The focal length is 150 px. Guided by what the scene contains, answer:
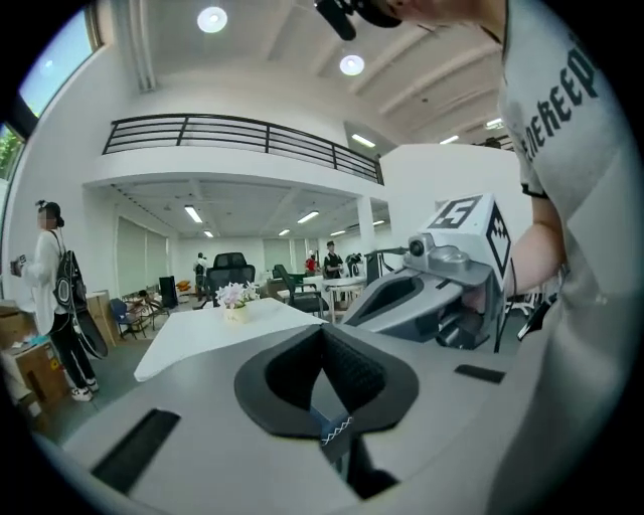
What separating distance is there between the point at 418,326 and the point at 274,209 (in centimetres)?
433.1

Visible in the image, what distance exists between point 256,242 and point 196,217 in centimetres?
283.6

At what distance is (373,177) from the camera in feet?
12.172

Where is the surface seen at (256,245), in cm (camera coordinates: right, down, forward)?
(-256.8, -27.0, 576.2)

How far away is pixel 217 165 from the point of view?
1.710 meters

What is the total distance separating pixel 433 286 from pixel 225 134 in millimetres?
3196

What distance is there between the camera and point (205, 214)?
351.9 centimetres

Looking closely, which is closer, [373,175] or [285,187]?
[285,187]

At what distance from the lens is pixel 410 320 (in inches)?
3.52

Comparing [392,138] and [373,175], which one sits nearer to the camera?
[373,175]

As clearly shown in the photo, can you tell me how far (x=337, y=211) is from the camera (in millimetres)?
4708

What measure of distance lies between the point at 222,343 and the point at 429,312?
0.620 metres

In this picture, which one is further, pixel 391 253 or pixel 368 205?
pixel 368 205

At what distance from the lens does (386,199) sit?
3671 mm

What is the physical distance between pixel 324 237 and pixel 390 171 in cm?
379.1

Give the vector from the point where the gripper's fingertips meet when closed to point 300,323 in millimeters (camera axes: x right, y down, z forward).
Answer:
(-97, 257, 515)

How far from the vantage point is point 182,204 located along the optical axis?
2699 millimetres

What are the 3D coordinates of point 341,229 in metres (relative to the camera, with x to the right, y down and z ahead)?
(0.877, -0.964, 6.286)

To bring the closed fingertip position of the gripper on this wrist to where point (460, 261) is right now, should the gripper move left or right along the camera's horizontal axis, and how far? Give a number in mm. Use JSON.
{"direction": "right", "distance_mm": 113}

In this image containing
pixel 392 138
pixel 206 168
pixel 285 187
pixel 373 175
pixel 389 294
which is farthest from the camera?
pixel 392 138

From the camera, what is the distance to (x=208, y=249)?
488.3cm

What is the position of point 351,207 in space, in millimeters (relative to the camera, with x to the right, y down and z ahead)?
(933, -1360, 4421)

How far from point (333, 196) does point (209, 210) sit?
127.41 inches

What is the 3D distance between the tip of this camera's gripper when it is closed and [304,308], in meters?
1.779

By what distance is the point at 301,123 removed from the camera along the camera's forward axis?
2810mm

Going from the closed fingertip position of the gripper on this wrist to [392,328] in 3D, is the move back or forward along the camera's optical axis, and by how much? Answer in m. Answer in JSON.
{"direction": "back", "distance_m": 0.020}

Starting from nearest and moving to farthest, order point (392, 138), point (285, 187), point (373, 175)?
point (285, 187) → point (373, 175) → point (392, 138)
